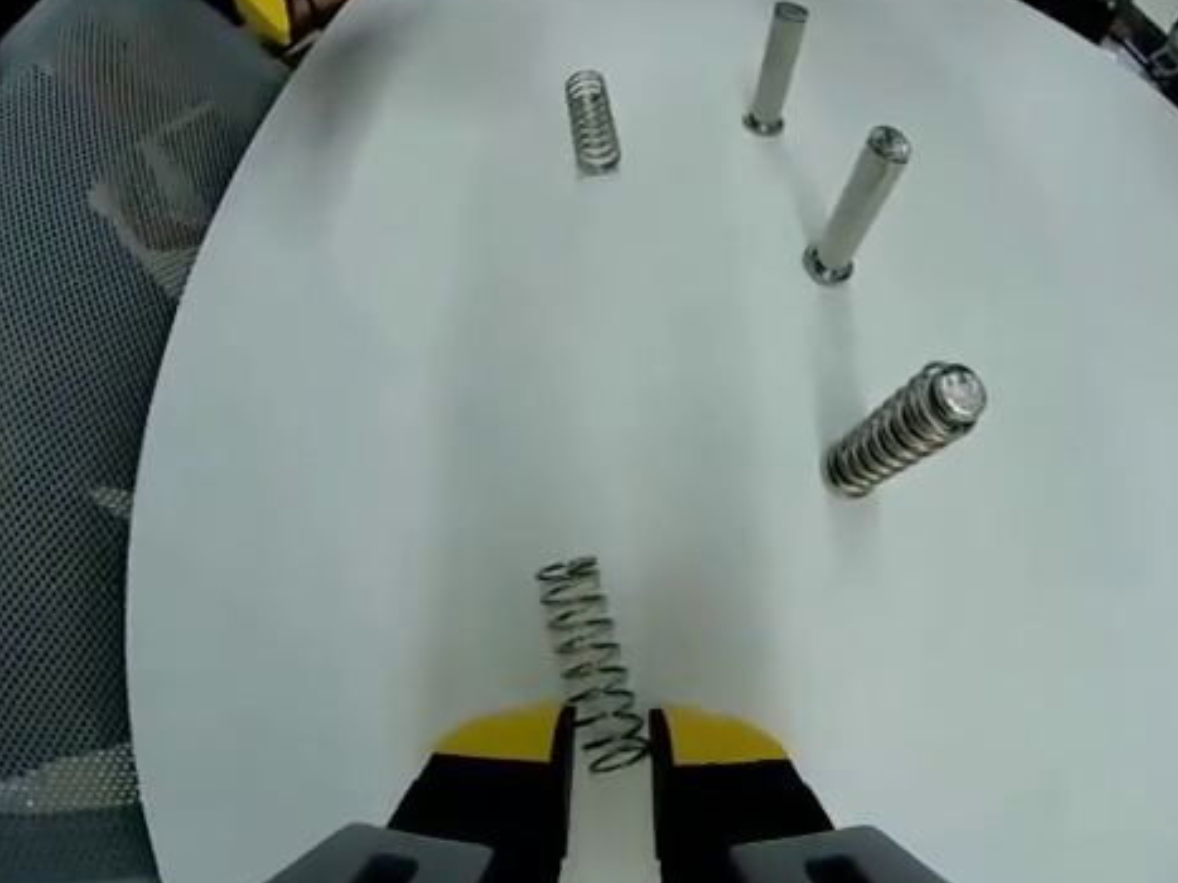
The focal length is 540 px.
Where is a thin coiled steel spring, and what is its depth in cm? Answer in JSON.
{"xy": [594, 652], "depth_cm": 12.8}
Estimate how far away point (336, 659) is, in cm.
12.9
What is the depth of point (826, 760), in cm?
11.8
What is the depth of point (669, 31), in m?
0.197
